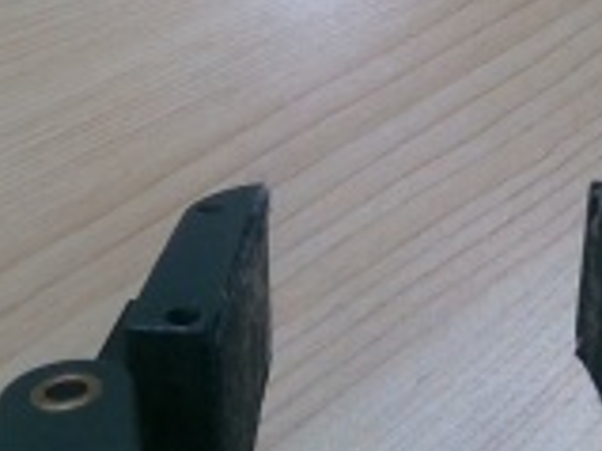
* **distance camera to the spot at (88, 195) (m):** 0.209
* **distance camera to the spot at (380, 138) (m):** 0.215
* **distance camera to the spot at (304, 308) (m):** 0.186
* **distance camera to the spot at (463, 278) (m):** 0.188
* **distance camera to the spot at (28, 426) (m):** 0.068
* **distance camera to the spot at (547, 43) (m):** 0.233
